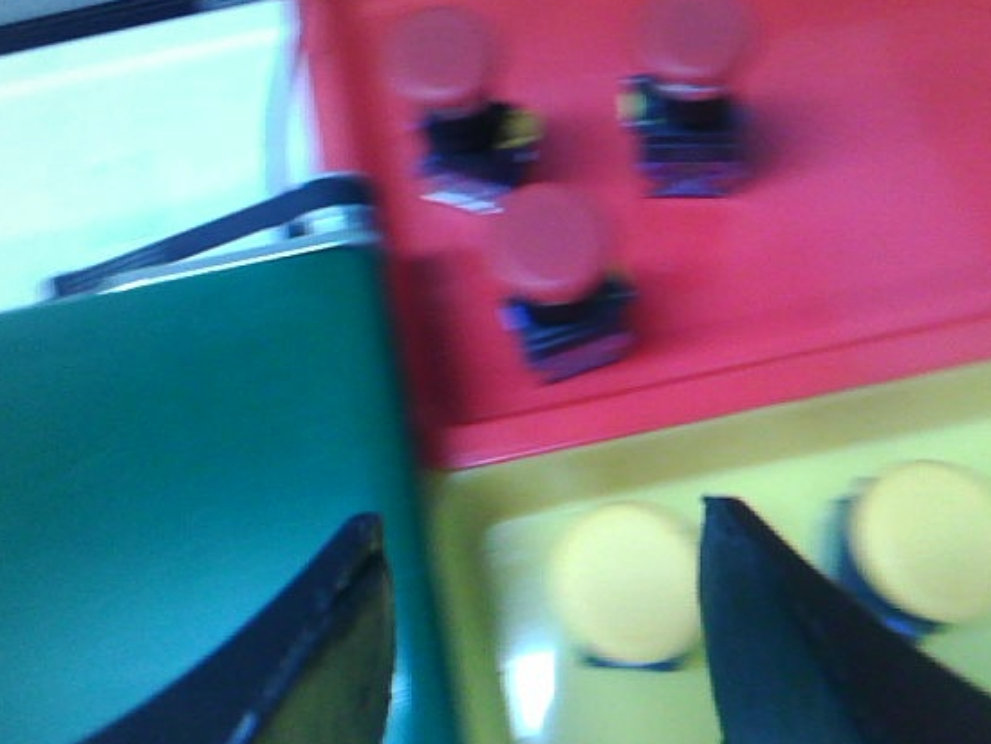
How far does the red button seen at (549, 253) sit from the gripper fingertips, in centimeters? Just the number.
14.2

How far does the yellow button seen at (934, 537) sit from the gripper fingertips, in centimeters? Just the number.
13.6

How far does the red tray seen at (923, 226) sit from the gripper fingertips, in centimeters? Just the number.
26.3

